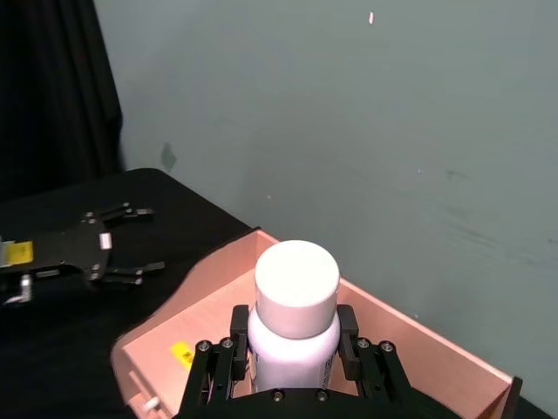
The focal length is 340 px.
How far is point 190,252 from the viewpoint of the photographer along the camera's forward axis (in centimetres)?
57.9

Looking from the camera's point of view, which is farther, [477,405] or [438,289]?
[438,289]

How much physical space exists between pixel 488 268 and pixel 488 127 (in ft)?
0.507

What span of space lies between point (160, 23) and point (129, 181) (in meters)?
0.345

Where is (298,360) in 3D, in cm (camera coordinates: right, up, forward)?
(0.8, -5.9, 13.3)

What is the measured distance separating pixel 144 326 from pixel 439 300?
0.349m

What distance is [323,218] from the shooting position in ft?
1.733

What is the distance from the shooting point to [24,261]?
12.91 inches

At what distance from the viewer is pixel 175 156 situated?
2.586 feet

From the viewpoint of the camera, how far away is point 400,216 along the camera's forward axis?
0.433 meters

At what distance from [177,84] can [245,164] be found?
23.3cm

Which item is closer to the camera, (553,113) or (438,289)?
(553,113)

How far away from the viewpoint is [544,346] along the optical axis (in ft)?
1.188

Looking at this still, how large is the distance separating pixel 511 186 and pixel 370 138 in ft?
0.529

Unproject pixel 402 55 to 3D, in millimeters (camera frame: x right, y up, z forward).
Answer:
(135, 166, 367)

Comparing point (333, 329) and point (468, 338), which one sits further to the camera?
point (468, 338)

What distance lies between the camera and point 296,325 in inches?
5.00

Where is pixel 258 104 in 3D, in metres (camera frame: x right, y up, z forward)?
(-0.029, 0.168, 0.546)

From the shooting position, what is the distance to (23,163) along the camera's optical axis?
907 mm

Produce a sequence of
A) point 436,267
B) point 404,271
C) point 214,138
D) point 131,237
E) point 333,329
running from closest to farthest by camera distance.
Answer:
point 333,329 < point 436,267 < point 404,271 < point 131,237 < point 214,138

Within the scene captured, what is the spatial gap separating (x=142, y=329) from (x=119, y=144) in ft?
2.647

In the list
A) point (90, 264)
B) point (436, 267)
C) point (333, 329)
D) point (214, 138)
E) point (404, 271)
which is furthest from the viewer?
point (214, 138)

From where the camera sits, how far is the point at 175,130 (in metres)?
0.750
